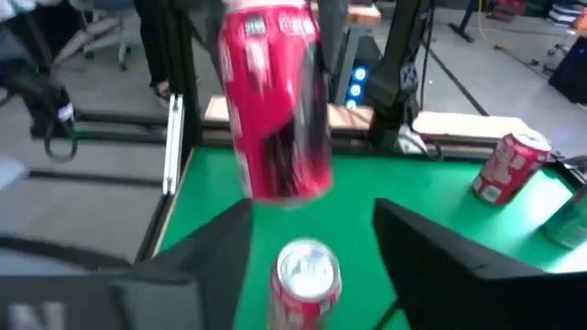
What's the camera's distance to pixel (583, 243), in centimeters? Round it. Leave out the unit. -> 44
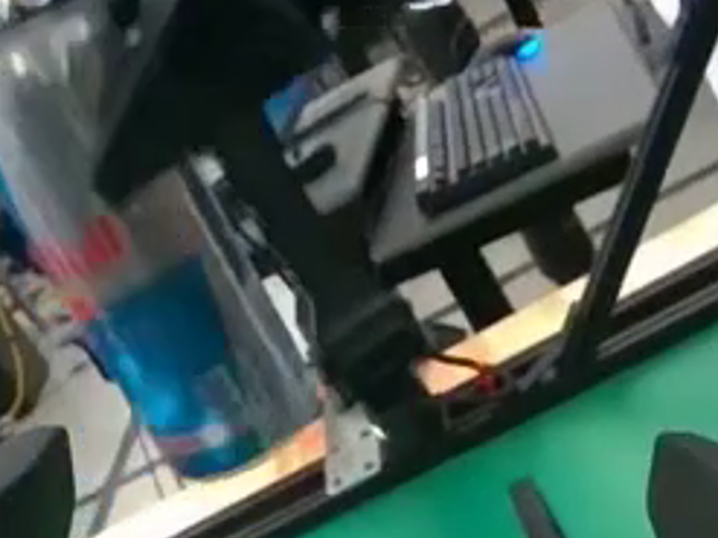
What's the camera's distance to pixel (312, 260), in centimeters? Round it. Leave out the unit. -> 71
